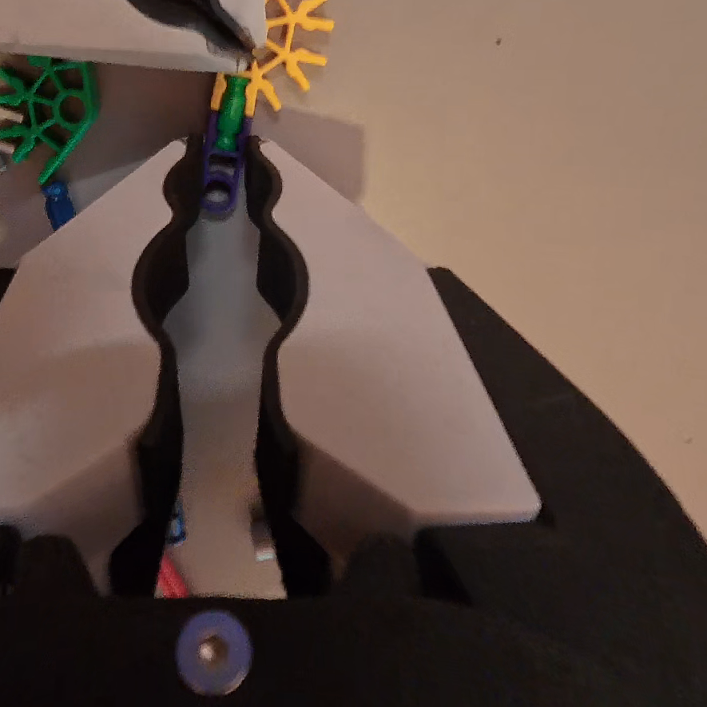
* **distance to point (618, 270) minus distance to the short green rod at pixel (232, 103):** 4.4 cm.
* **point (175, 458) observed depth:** 16.3 cm.
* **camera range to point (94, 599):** 5.5 cm.
